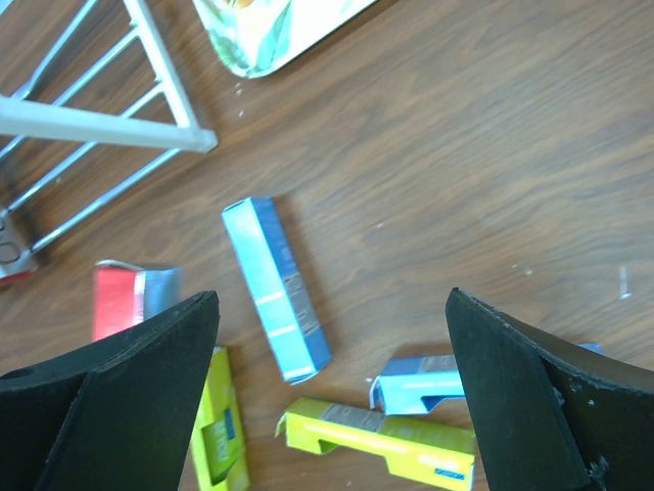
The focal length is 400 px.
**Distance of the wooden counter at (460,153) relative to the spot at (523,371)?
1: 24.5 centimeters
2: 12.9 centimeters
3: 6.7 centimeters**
1

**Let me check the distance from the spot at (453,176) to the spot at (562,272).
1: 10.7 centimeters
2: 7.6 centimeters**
1

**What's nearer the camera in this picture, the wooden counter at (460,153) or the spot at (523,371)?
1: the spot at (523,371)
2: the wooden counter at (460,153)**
1

